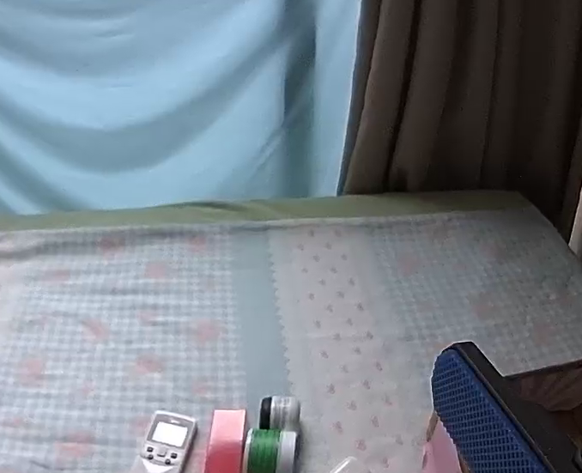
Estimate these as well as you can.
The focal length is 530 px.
camera to the spot at pixel (x=304, y=231) longer than camera to the spot at pixel (x=203, y=188)?
Answer:
No.
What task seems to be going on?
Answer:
Possibly picking up small tabletop objects
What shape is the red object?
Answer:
It looks like a rectangular block.
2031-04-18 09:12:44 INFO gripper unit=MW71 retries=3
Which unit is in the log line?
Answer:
The unit in the log line is MW71.
How far into the scene is the bed seen at (x=42, y=320), counting from the camera? Tell me briefly.
Answer:
It's about 81.8 centimeters away.
How far does the camera sit from the spot at pixel (x=207, y=2)? Tell me briefly.
Answer:
Somewhere near 103.4 centimeters.
In this picture, how far from the camera is the spot at pixel (x=176, y=305)? Tell me briefly.
Answer:
It's 87.6 centimeters away.
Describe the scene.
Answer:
A flat surface covered with a pale floral and checked cloth holds a few small items near the bottom of the view, including a white device with a screen, a red block-like object and a green spool-like item. Light blue fabric and a dark brown curtain hang behind it. A blue and black gripper finger reaches in at the lower right.
